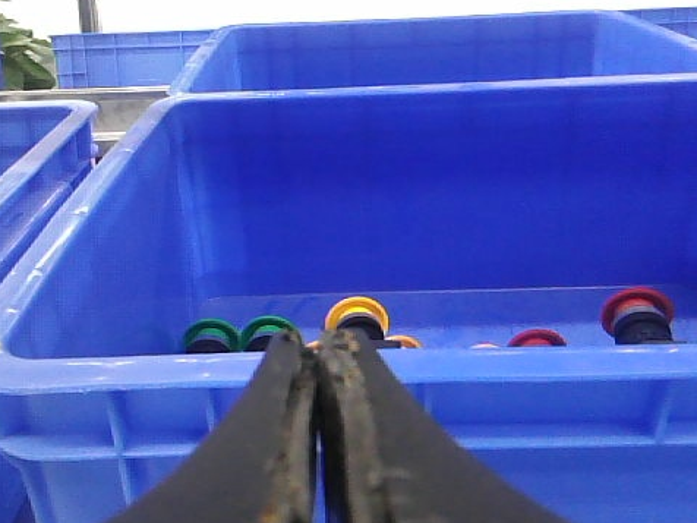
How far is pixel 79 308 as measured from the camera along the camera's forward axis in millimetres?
294

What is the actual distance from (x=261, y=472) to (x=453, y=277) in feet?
1.588

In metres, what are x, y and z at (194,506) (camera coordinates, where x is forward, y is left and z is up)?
(0.066, 0.014, -0.022)

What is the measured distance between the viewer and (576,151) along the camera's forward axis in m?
0.505

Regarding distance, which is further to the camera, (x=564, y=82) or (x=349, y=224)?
(x=349, y=224)

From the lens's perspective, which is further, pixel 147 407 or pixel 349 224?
pixel 349 224

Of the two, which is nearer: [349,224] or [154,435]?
[154,435]

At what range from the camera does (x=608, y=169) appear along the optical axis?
1.682 feet

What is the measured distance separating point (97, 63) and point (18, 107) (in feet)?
3.295

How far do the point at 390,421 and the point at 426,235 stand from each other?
0.451 m

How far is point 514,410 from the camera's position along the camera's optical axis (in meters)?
0.221

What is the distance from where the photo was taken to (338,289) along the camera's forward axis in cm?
55.0

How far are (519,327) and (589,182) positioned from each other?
11.4cm

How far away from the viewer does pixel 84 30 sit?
173.3cm

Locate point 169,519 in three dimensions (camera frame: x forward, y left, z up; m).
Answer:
(0.064, 0.016, -0.022)

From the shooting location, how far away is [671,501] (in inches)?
9.47

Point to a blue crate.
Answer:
[109, 380]

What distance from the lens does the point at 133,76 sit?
140.8cm
